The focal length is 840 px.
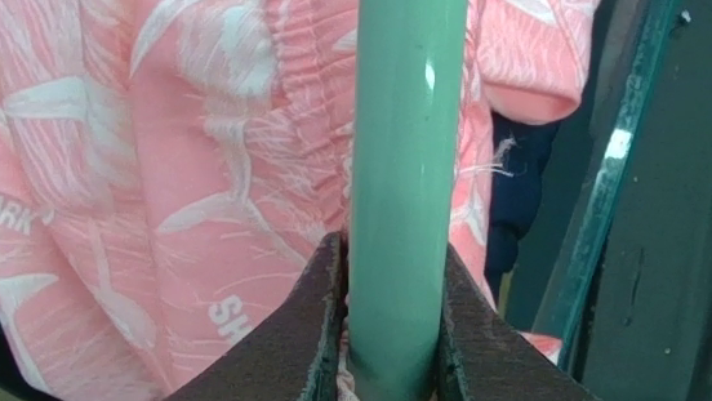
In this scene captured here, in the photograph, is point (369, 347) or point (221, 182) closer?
point (369, 347)

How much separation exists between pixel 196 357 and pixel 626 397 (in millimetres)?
245

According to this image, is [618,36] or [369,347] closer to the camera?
[369,347]

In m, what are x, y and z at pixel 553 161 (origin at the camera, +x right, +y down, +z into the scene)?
(0.083, -0.016, 0.344)

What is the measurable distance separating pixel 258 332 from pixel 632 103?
0.24m

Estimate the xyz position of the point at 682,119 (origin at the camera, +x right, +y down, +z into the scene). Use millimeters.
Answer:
(159, -40, 398)

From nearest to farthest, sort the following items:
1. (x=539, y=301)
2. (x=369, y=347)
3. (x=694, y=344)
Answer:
1. (x=369, y=347)
2. (x=539, y=301)
3. (x=694, y=344)

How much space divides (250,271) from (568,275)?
147 millimetres

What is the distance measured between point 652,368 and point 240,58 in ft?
0.91

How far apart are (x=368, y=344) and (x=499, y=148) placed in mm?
229

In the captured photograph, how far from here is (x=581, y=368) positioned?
1.261ft

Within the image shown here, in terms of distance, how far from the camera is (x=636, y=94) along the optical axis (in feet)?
1.02

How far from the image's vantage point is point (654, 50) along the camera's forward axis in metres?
0.31

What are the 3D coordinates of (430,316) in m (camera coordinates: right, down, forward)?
(0.010, 0.015, 0.107)

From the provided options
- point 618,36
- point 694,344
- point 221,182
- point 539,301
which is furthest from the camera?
point 694,344

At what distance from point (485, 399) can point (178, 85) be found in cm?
12.7

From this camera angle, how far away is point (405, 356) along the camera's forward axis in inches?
4.24

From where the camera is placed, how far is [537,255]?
323mm

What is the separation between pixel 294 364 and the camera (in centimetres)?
9.3

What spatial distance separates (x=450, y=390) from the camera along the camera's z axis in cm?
9.4

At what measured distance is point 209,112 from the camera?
0.623 feet

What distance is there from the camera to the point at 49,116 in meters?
0.21

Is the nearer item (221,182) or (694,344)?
(221,182)
